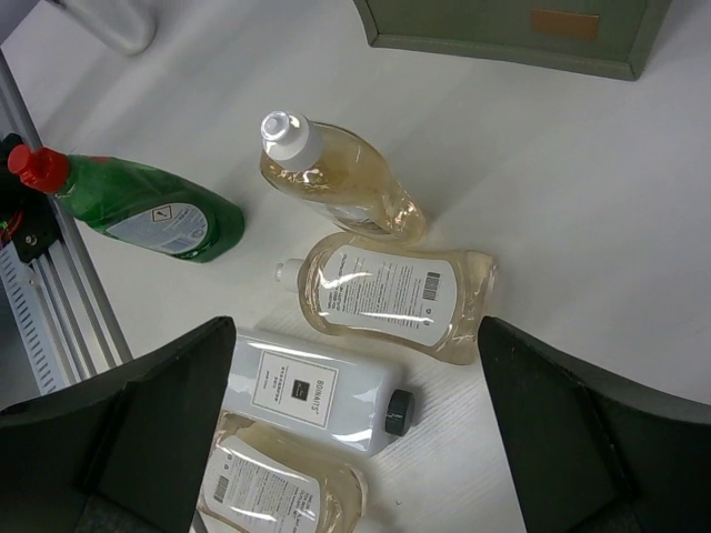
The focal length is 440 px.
Given 700 millimeters, is pixel (243, 273) nearer the camera than that? (yes/no)
Answer: Yes.
Could you estimate how far pixel (312, 107) is from the camera, in mm? Digits only.
Answer: 457
Judging from the image, how far is pixel (521, 130) from pixel (187, 305), in mm? Digits only.
Answer: 379
I need to know if pixel (187, 305) is closer than 200 millimeters to the camera. (yes/no)
Answer: No.
